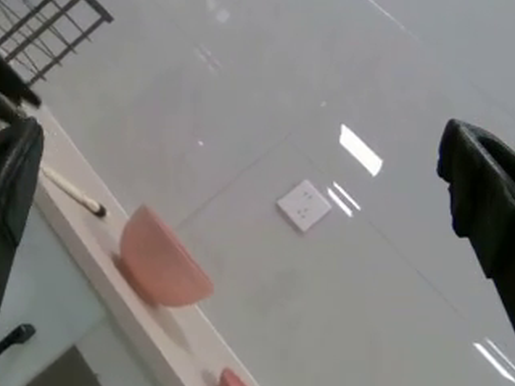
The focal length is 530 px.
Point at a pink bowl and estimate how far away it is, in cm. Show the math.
Pixel: (169, 282)
Edge pixels: (125, 225), (188, 304)
Apparent span = √((188 − 125)² + (304 − 225)²) = 101 px
Physical span ≈ 12.1 cm
Distance = focal length × physical span / apparent span = 530 × 12.1 / 101 = 63.5 cm
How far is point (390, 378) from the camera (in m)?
0.988
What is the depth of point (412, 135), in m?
1.144
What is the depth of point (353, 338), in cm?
102.4
